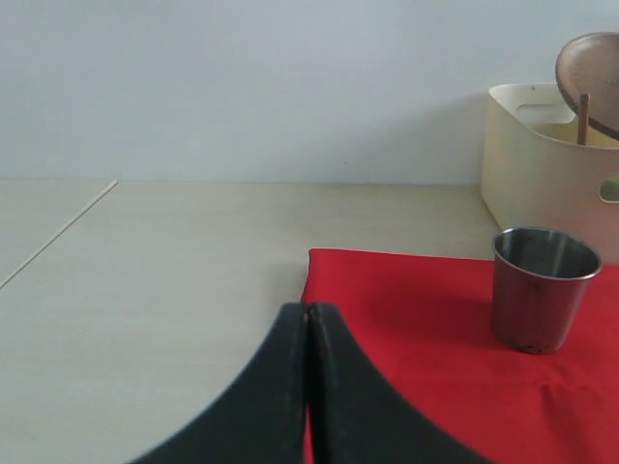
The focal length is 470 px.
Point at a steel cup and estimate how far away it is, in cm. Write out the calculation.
Pixel: (542, 289)
Endpoints: (544, 353), (548, 230)
Size in pixels = sqrt((548 - 544)**2 + (353 - 230)**2) = 123 px
True size ~ 9.4 cm
Distance = focal length * true size / size in pixels = 470 * 9.4 / 123 = 35.9 cm
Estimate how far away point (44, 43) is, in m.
0.61
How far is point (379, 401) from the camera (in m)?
0.07
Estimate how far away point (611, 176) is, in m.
0.39
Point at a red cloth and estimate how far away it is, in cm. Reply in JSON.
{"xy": [435, 337], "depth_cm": 38.0}
